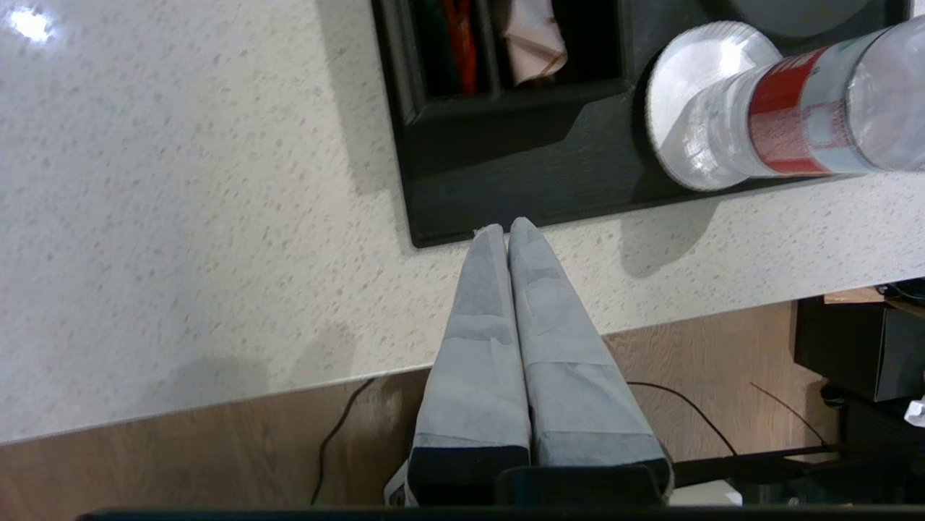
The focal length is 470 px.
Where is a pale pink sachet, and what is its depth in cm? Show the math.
Position in the image: (535, 43)
Edges: (507, 44), (559, 31)
Size in pixels = sqrt((559 - 507)^2 + (44 - 31)^2) = 54 px
Physical size ≈ 2.6 cm
Distance = focal length * physical size / size in pixels = 470 * 2.6 / 54 = 22.6 cm
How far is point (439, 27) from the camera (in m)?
0.195
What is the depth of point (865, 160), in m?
0.210
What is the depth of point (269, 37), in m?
0.267
